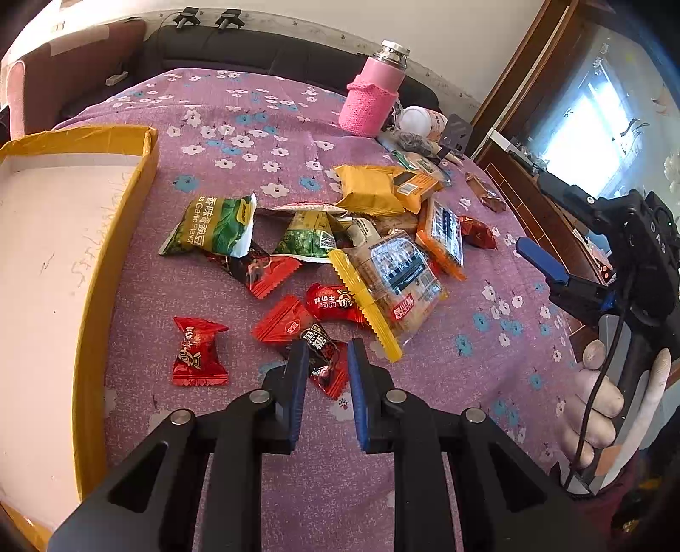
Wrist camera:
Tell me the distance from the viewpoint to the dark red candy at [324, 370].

5.9 in

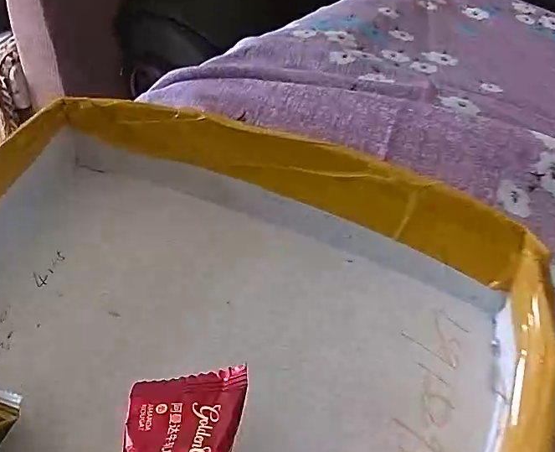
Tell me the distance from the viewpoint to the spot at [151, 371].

6.8 in

